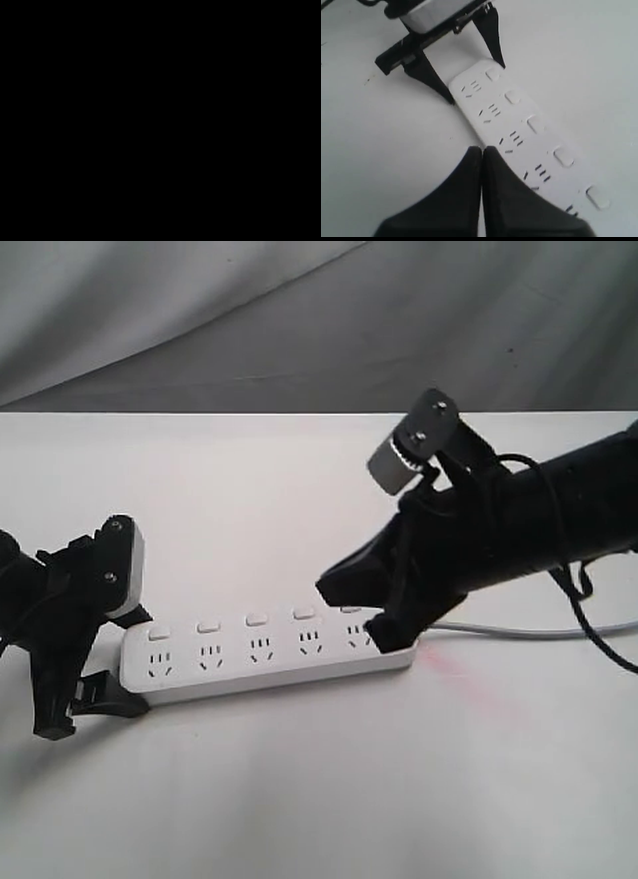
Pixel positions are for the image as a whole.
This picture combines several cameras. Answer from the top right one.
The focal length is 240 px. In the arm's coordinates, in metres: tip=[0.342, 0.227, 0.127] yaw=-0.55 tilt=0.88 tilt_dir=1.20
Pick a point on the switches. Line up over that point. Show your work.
Switches: pixel (535, 124)
Spot straight below the gripper: (507, 211)
Offset right in the image ≈ 0.036 m
Offset up in the image ≈ 0.082 m
Image right, in the arm's axes = (cos(yaw), sin(yaw)) = (cos(-0.55), sin(-0.55)) = (0.853, -0.523)
Image up, in the arm's axes = (-sin(yaw), cos(yaw)) = (0.523, 0.853)
Move = offset right * image right + offset up * image up = 0.036 * (0.853, -0.523) + 0.082 * (0.523, 0.853) = (0.074, 0.051) m
Goal = tip + move = (0.342, 0.227) + (0.074, 0.051) = (0.416, 0.278) m
Length of the move = sqrt(0.074^2 + 0.051^2) = 0.090 m
Lined up already (within 0.02 m)? 0.090 >= 0.02, so no
